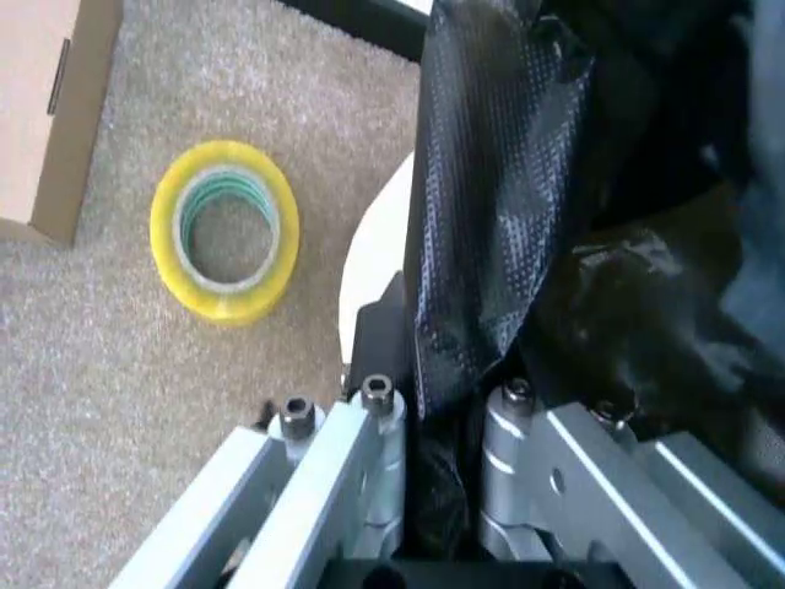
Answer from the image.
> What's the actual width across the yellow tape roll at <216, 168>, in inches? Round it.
5in
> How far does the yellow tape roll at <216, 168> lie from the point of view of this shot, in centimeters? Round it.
36cm
